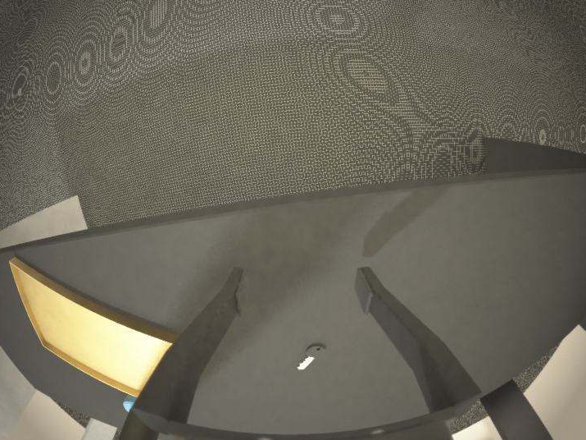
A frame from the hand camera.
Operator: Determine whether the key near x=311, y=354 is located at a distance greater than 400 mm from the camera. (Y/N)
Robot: N
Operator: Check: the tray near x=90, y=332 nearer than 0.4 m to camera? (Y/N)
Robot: Y
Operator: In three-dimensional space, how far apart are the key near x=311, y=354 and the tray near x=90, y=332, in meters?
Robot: About 0.281 m.
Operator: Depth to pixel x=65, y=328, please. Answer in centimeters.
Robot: Approximately 21.3 cm.
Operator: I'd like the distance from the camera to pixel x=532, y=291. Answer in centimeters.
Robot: About 22.9 cm from the camera.
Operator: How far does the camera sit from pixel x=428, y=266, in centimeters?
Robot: Close to 19.6 cm.
